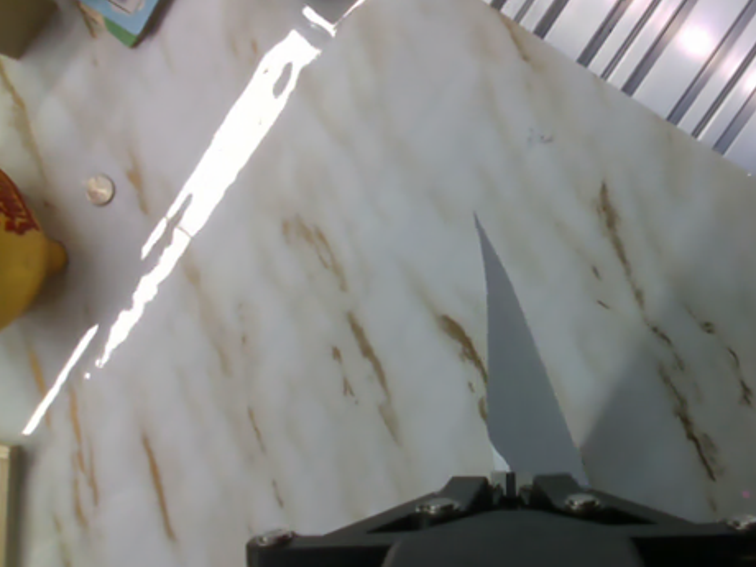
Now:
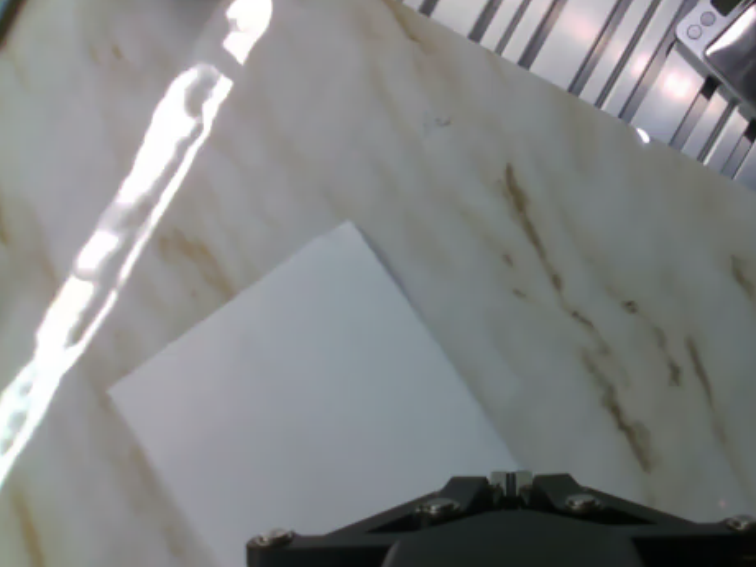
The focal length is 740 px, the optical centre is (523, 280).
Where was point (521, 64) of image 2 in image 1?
[625, 91]
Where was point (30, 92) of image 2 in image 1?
[174, 78]
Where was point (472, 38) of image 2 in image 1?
[581, 62]
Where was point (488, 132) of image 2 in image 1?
[589, 151]
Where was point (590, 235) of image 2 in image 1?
[676, 257]
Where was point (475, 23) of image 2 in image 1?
[585, 48]
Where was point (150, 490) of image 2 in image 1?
[254, 447]
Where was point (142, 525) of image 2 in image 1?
[244, 477]
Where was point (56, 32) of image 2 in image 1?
[202, 24]
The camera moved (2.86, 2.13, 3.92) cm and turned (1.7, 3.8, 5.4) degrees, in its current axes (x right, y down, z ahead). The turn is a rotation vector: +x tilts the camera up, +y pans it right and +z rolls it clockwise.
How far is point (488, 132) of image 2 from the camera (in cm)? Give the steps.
In image 1: (589, 151)
Lens distortion: small
Corrected for the turn = (589, 151) rotated by (-1.7, -3.8, -5.4) degrees = (528, 171)
Parallax in x = 528 - 488 = 40 px
Pixels from centre = 528 - 523 = 5 px
Depth = (focal length * move right - pixels from centre * move ahead) / parallax = (740 * 2.86 - 5 * 3.92) / 40 = (2116.4 - 19.6) / 40 = 2096.8 / 40 = 52.4 cm
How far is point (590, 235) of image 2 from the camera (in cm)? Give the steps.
In image 1: (676, 257)
Lens distortion: small
Corrected for the turn = (676, 257) rotated by (-1.7, -3.8, -5.4) degrees = (624, 267)
Parallax in x = 624 - 590 = 34 px
Pixels from centre = 624 - 523 = 101 px
Depth = (focal length * move right - pixels from centre * move ahead) / parallax = (740 * 2.86 - 101 * 3.92) / 34 = (2116.4 - 395.92) / 34 = 1720.48 / 34 = 50.6 cm
